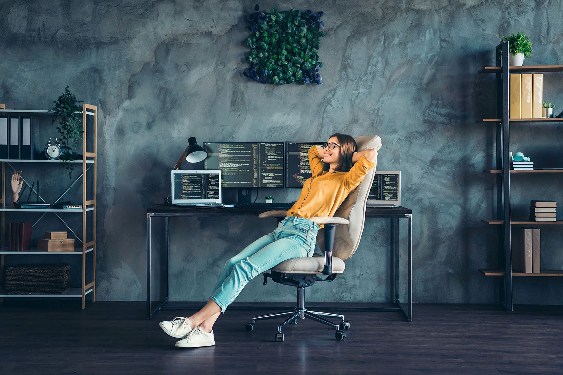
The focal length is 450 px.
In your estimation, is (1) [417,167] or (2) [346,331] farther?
(1) [417,167]

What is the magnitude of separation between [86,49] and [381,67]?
250 cm

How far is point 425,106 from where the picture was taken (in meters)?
3.74

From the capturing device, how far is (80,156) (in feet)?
11.9

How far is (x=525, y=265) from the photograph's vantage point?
3.46m

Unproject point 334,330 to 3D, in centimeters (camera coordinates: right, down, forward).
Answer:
(36, 96, 299)

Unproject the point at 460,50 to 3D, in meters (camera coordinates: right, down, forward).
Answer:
(1.50, -1.15, 3.73)

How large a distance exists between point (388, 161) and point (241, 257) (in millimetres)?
1645

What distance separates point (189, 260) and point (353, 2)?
102 inches

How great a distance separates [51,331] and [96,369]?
84 cm

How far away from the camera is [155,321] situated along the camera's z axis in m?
3.18

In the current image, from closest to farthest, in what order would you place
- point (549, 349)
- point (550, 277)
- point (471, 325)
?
point (549, 349) < point (471, 325) < point (550, 277)

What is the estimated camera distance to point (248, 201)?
3.66 meters

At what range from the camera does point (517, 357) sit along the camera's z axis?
2.50m

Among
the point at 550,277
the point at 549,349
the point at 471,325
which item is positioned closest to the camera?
the point at 549,349

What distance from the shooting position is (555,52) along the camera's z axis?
145 inches

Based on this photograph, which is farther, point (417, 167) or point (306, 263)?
point (417, 167)

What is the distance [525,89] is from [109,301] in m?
3.78

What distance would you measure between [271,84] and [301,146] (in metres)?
0.63

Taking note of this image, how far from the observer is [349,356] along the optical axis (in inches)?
99.0

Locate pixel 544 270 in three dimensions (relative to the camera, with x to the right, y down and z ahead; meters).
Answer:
(2.13, 0.67, 3.61)

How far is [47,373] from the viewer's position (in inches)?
89.9
